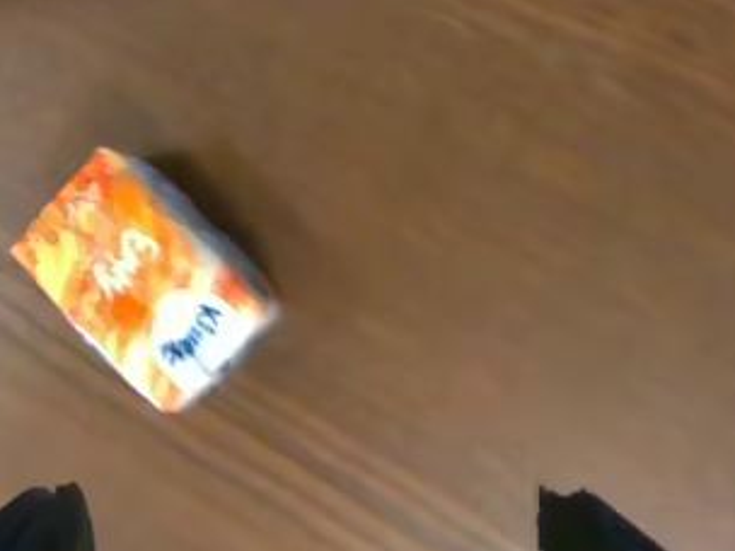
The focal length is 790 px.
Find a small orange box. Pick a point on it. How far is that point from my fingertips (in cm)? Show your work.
Where the fingertips would meet: at (298, 536), depth: about 9.5 cm
Small orange box: at (146, 281), depth: about 24.2 cm
Ahead = object depth - fingertip depth = 24.2 - 9.5 = 14.7 cm
Right of the fingertips: about -4.7 cm
Down from the fingertips: about -2.5 cm
Distance = sqrt(ahead^2 + right^2 + down^2) = sqrt(14.7^2 + (-4.7)^2 + (-2.5)^2) = 15.6 cm
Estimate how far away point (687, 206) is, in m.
0.23
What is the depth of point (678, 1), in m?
0.23
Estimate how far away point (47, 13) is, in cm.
27.7
